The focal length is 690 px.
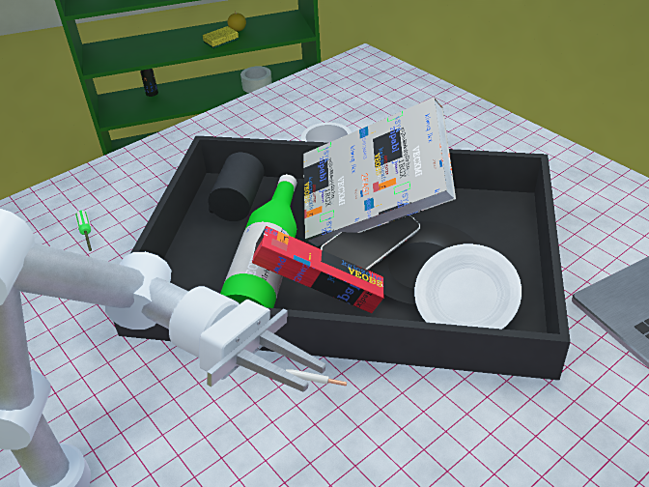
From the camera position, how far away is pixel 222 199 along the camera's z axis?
1.10 metres

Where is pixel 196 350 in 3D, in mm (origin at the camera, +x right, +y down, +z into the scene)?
(-126, 105, 683)

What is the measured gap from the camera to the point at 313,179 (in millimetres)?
1112

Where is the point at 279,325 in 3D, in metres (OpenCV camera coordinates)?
(-0.047, 0.085, 0.726)

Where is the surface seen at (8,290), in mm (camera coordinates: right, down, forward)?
(-250, 37, 550)

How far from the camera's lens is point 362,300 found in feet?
3.17

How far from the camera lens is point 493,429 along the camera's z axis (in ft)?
2.74

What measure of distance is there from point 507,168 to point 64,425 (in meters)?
0.77

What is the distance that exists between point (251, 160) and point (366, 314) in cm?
34.0

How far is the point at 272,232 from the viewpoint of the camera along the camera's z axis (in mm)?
946

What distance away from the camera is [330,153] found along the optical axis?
3.646ft

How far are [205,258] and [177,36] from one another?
1.42 m

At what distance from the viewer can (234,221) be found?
3.778 feet

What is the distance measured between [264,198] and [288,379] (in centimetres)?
58.8

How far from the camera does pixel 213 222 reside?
3.781 feet

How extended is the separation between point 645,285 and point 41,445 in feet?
2.66

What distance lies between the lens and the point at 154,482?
2.647ft

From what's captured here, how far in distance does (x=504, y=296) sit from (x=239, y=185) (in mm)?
440
